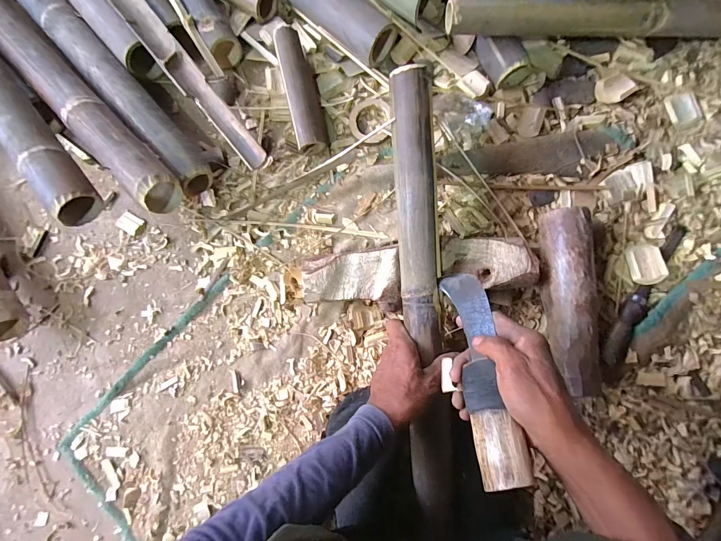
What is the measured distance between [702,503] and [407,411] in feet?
1.43

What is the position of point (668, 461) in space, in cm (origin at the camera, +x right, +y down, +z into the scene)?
(42.2, 26.1, 46.5)

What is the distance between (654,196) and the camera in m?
0.50

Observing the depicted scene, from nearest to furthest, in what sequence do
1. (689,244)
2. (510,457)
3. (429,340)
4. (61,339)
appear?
(510,457)
(429,340)
(689,244)
(61,339)

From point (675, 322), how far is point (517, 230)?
0.25 meters

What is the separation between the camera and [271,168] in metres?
0.57

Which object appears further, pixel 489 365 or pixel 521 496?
pixel 521 496

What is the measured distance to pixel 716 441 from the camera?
46.6cm

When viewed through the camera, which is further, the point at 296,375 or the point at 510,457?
the point at 296,375

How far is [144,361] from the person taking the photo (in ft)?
1.77

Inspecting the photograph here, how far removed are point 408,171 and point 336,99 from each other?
0.750ft

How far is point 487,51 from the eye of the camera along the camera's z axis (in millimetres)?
517

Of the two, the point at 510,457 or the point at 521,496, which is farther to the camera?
the point at 521,496

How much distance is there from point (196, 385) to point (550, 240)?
0.57 meters

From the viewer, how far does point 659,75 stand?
52.8 centimetres

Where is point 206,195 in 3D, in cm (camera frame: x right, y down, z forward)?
(-25.8, -12.5, 57.0)

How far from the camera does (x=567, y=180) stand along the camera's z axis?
52.1 centimetres

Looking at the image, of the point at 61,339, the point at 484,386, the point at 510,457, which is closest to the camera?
the point at 510,457

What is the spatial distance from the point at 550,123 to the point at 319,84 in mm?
377

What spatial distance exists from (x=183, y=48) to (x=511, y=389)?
653mm

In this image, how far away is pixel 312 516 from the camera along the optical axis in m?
0.30

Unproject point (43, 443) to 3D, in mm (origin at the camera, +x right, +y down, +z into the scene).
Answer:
(-506, 277, 543)

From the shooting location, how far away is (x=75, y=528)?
526mm
